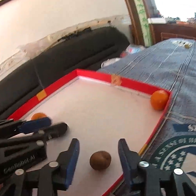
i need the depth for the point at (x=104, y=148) The camera is 0.147 meters from the point at (x=104, y=148).
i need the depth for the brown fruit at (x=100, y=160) The camera is 0.117 meters from the brown fruit at (x=100, y=160).
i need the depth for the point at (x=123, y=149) The camera is 0.094 meters from the point at (x=123, y=149).
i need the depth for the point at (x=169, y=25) The camera is 0.847 meters from the point at (x=169, y=25).
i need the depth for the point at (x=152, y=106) The camera is 0.180 meters from the point at (x=152, y=106).
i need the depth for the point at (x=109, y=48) The camera is 1.115 meters from the point at (x=109, y=48).
